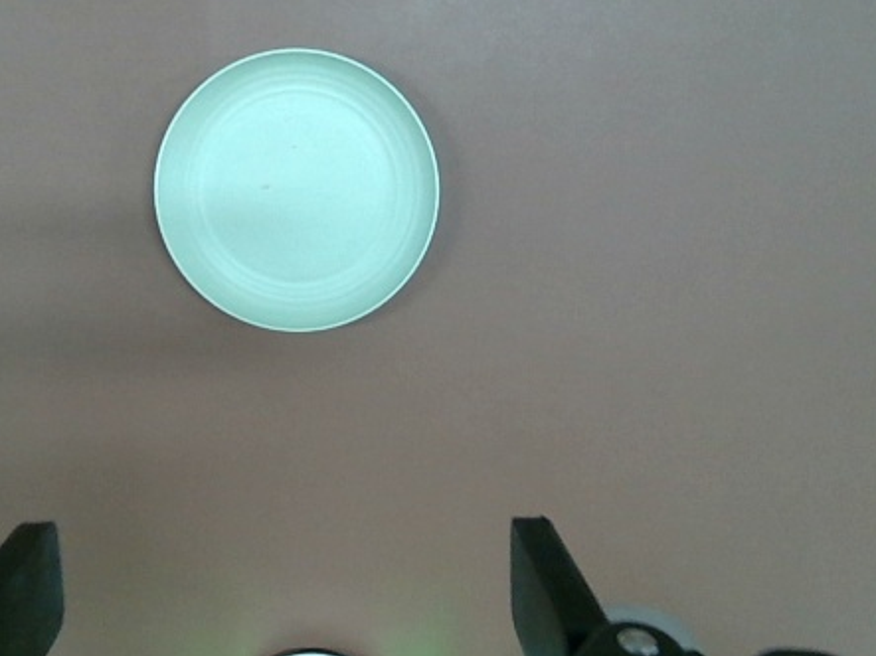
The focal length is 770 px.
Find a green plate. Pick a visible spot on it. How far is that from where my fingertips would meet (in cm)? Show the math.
Where the fingertips would meet: at (286, 532), depth: about 16.4 cm
Green plate: at (295, 163), depth: about 61.6 cm
Ahead = object depth - fingertip depth = 61.6 - 16.4 = 45.2 cm
Right of the fingertips: about -2.2 cm
Down from the fingertips: about -13.3 cm
Straight-line distance = sqrt(ahead^2 + right^2 + down^2) = sqrt(45.2^2 + (-2.2)^2 + (-13.3)^2) = 47.2 cm
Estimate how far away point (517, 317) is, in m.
0.646
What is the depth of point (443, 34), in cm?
59.9
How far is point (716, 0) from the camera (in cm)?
59.2
